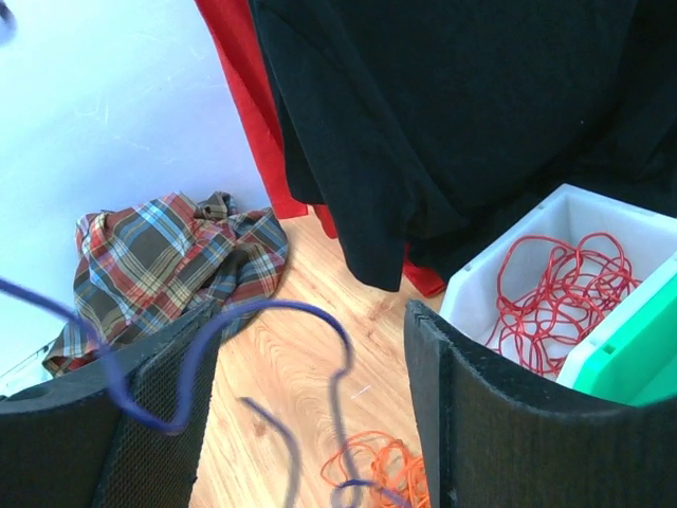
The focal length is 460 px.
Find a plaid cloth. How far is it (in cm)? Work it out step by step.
Position in the image: (176, 254)
Endpoints: (74, 290), (277, 222)
Apparent size = √((277 - 74)² + (290 - 222)²) = 214 px
Physical size ≈ 27.4 cm
Depth = focal length · physical size / apparent size = 460 · 27.4 / 214 = 58.9 cm
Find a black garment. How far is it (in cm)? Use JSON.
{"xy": [459, 103], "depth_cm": 35.1}
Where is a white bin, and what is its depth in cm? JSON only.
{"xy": [661, 240], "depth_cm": 33.7}
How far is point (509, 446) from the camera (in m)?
0.063
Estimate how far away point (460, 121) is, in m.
0.363
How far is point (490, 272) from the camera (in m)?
0.383
